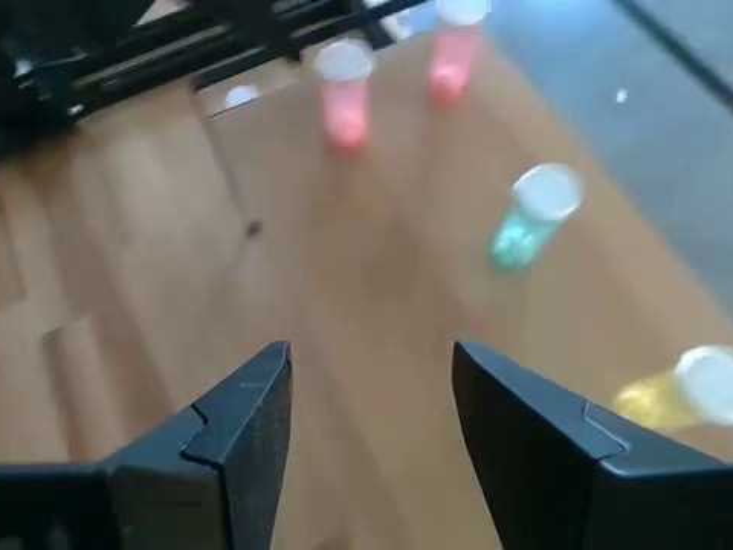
Getting the fingertips onto the pale greenish medicine bottle at x=548, y=188 requires moving 0.083 m to the right, 0.015 m up and 0.118 m forward.
In the plane at right angles to the fingers, the tool must move to align with the pink bottle at x=345, y=60 by 0.005 m to the left and 0.069 m up.
Counting only the direction the gripper points, the pink bottle at x=345, y=60 is ahead of the jaw tips by 0.177 m.
